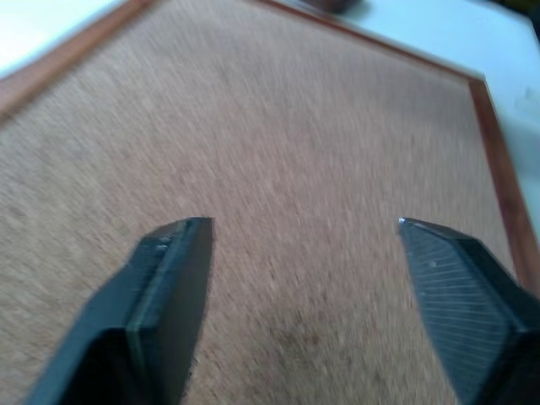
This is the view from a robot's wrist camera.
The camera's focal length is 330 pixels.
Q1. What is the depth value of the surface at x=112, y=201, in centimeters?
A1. 14.8

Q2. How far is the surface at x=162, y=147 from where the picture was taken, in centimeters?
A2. 17.5

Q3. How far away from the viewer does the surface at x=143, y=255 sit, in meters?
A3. 0.072

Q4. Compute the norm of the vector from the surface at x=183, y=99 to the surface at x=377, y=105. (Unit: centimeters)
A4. 14.0

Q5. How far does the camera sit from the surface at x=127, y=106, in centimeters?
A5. 18.7

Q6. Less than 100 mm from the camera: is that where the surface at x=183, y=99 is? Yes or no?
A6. no

